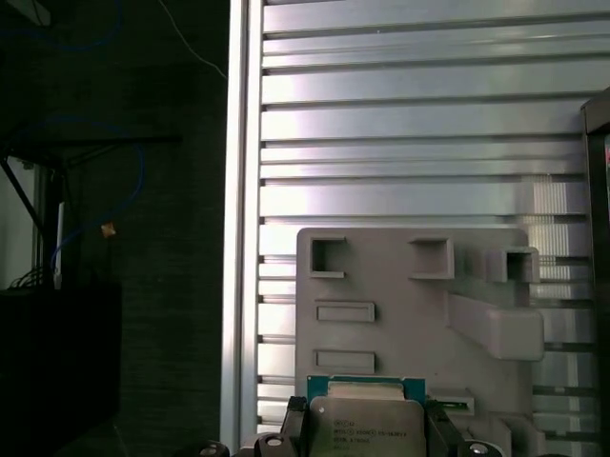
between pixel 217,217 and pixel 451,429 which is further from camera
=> pixel 217,217
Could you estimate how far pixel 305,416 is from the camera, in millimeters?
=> approximately 142 millimeters
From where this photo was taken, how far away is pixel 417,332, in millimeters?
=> approximately 363 millimeters
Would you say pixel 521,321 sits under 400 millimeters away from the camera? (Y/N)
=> Y
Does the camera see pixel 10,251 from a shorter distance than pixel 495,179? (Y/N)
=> N
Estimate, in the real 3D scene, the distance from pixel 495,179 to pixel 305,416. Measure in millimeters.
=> approximately 316 millimeters
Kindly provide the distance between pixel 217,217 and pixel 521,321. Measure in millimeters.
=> approximately 1170 millimeters
